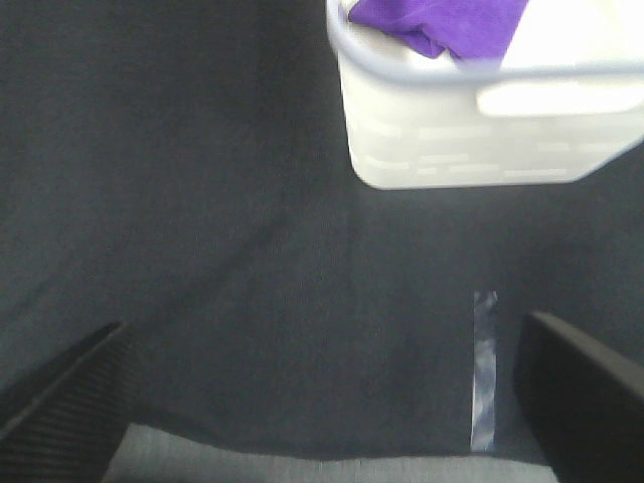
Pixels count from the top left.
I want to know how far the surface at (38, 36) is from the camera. 0.508 m
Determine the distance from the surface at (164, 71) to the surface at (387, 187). 0.246 m
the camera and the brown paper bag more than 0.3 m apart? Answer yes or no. I can't see the brown paper bag here.
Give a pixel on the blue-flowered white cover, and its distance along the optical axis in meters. I can't tell, because I don't see any blue-flowered white cover.
